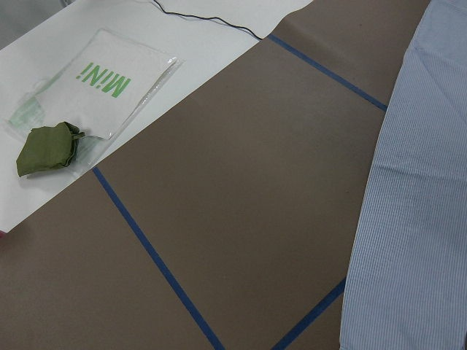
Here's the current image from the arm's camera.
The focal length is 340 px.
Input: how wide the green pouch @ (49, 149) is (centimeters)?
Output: 12.6
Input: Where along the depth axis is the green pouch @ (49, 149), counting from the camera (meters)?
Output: 0.706
